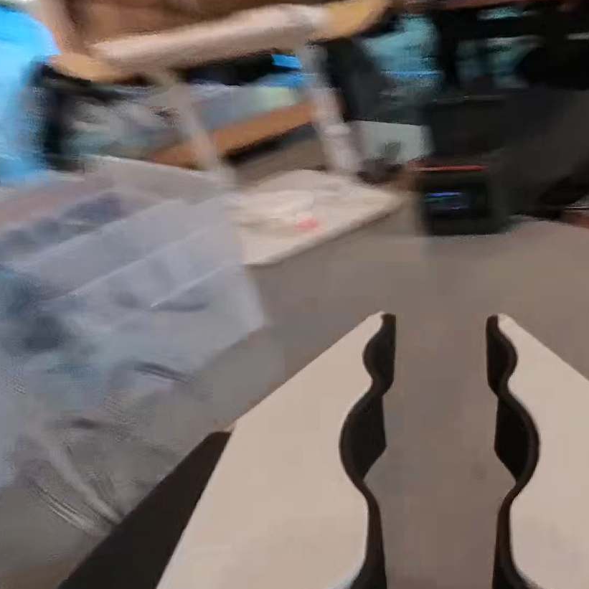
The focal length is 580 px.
the spot at (106, 397) depth (from camera) (centimetres) ... 37.6
which farther the spot at (265, 257) or the spot at (34, 386) ... spot at (265, 257)
the spot at (149, 107) camera depth (centimetres) ... 118.2
true distance the spot at (265, 257) to the spot at (346, 241) (centimetres) ... 7.2
the spot at (201, 573) camera distance (centimetres) ... 7.3
the spot at (346, 241) distance from lens (centimetres) ... 52.7
